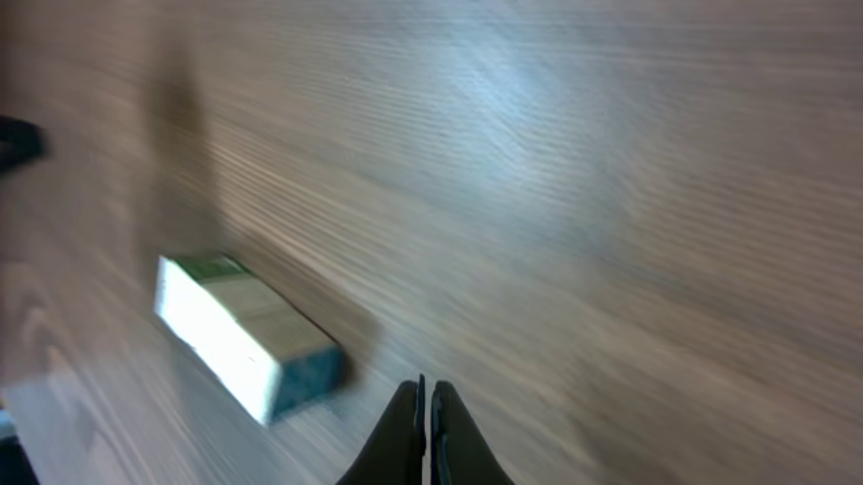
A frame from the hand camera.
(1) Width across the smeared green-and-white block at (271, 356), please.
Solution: 3.9 cm
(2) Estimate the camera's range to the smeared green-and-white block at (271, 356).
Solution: 15.6 cm
